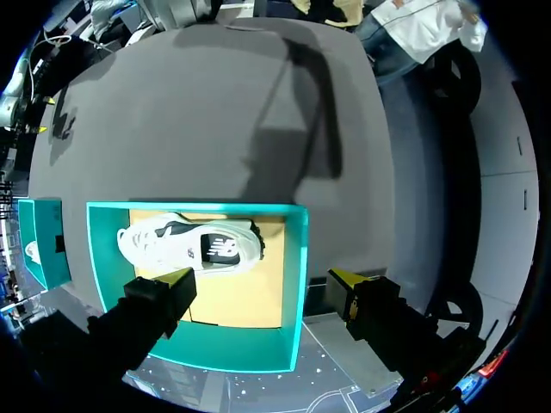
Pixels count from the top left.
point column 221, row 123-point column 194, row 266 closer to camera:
point column 194, row 266
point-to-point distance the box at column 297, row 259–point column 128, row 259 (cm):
32
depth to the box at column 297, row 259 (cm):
25
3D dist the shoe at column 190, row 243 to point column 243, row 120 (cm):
27
